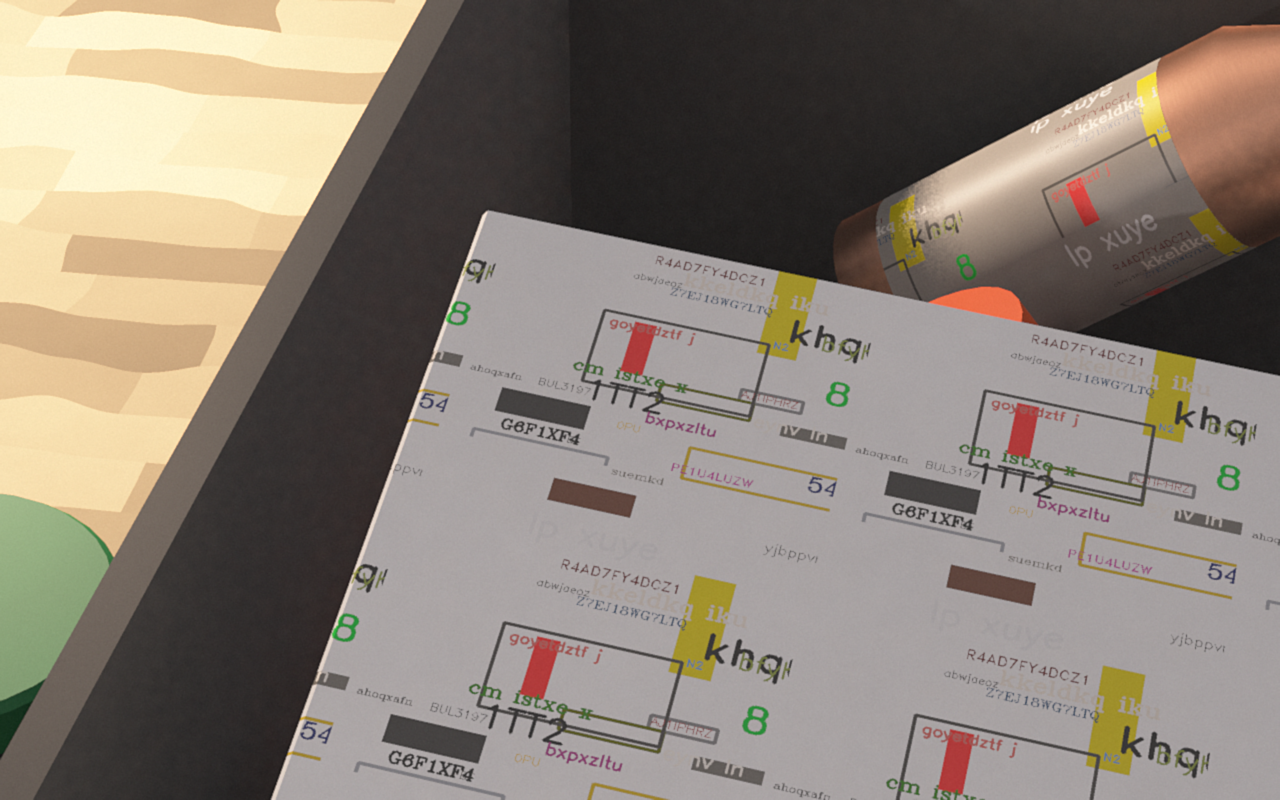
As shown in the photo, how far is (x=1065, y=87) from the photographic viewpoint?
893mm

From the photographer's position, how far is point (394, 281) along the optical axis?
752 millimetres

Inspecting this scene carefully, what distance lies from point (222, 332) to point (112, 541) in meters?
0.107

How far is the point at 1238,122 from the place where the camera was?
0.807 meters

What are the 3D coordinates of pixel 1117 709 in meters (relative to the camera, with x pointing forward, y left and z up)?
(0.503, -0.080, -0.052)

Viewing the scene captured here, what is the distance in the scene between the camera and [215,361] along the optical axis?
946mm

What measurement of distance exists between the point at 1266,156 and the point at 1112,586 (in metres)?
0.317

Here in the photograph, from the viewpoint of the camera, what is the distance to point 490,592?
0.512m

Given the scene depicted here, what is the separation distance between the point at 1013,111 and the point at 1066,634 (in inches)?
16.18

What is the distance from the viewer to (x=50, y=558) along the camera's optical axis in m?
0.686

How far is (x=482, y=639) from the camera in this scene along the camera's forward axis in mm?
507

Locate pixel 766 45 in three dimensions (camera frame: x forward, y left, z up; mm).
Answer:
(906, -38, 106)

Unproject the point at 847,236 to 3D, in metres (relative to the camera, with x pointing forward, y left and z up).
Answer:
(0.874, -0.060, 0.047)

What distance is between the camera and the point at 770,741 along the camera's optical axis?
0.497 metres

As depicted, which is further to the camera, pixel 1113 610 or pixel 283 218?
pixel 283 218

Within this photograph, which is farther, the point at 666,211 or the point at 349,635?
the point at 666,211

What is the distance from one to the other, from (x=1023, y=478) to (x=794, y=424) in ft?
0.136

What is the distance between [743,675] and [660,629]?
1.6cm

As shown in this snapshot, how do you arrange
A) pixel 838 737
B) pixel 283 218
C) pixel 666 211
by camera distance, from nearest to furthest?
pixel 838 737 < pixel 666 211 < pixel 283 218

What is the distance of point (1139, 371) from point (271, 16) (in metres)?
0.632

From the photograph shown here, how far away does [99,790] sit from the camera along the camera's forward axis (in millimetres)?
582

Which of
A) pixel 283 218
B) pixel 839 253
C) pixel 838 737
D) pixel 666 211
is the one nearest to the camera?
pixel 838 737

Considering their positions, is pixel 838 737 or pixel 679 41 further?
pixel 679 41
